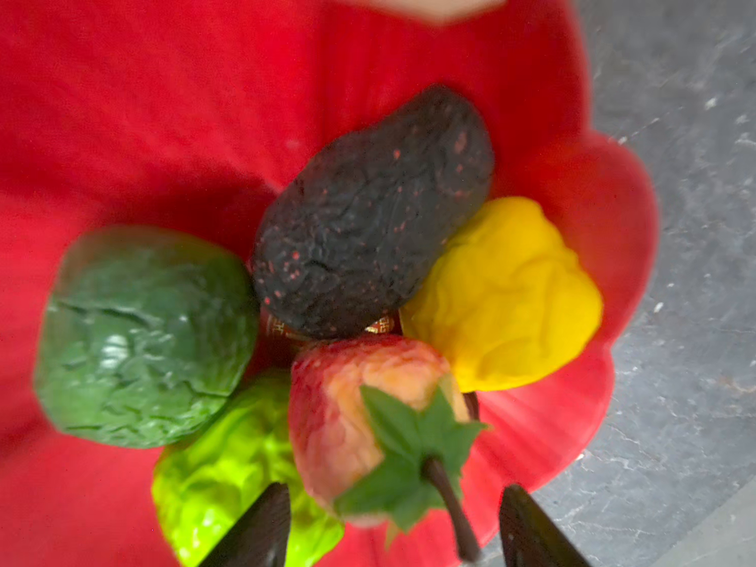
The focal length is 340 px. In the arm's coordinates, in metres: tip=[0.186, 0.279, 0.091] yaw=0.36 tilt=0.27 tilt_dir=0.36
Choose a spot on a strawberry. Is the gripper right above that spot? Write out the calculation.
Strawberry: pixel (383, 432)
Going straight down, the gripper lands at: (348, 335)
Gap right in the picture ≈ -0.003 m
Gap up in the picture ≈ 0.027 m, ignoring height (the point only appears below the landing spot because of the viewpoint)
Picture right, in the arm's axes = (cos(yaw), sin(yaw)) = (cos(0.36), sin(0.36)) = (0.936, 0.352)
Picture up, in the arm's axes = (-sin(yaw), cos(yaw)) = (-0.352, 0.936)
Move = gap right × picture right + gap up × picture up = -0.003 × (0.936, 0.352) + 0.027 × (-0.352, 0.936) = (-0.012, 0.024) m
New position = tip + move = (0.186, 0.279) + (-0.012, 0.024) = (0.174, 0.303) m
Length of the move = √((-0.012)² + 0.024²) = 0.027 m
Lined up (within 0.02 m)? 0.027 ≥ 0.02, so no
